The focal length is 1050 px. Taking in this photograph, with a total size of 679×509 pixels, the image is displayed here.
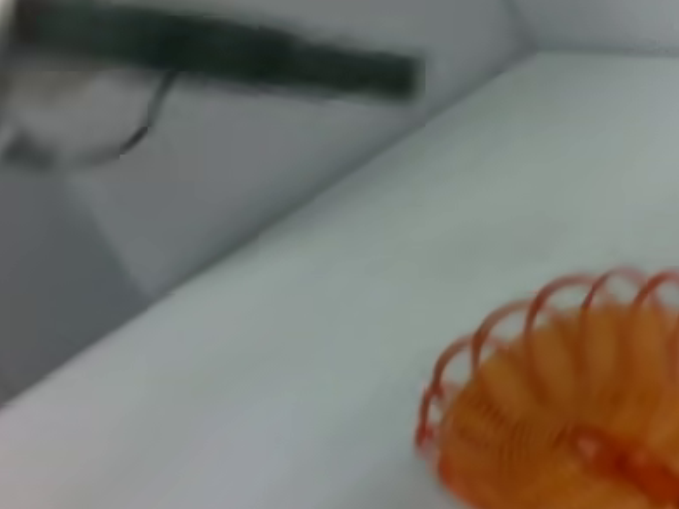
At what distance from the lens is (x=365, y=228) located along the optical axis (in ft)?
2.567

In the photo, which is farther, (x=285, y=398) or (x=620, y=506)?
(x=285, y=398)

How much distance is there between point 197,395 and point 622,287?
30.3cm

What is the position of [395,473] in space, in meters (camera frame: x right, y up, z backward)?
(0.027, -0.105, -0.505)

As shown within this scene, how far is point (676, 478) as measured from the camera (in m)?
0.377

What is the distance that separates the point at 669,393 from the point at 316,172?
1.713 feet

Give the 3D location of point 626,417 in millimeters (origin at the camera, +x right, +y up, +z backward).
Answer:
(116, -67, -419)

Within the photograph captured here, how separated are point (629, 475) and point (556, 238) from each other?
0.783 feet

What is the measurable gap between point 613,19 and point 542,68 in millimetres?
96

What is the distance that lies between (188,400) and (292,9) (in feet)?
1.124

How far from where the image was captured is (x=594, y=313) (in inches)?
17.88

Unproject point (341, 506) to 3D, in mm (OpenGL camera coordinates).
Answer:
(1, -121, -508)

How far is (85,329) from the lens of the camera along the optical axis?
133.7 centimetres

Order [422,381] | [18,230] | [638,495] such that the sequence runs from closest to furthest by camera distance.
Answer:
[638,495], [422,381], [18,230]

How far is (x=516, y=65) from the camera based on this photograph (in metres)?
0.933

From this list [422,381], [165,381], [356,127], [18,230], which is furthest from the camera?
[18,230]

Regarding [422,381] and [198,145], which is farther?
[198,145]

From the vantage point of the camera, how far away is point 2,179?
126.2 cm

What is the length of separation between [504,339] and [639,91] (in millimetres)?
279

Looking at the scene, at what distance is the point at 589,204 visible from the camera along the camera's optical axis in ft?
2.049

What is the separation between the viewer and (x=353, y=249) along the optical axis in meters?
0.762

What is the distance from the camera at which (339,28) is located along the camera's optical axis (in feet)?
2.888

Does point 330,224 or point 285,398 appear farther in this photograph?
point 330,224
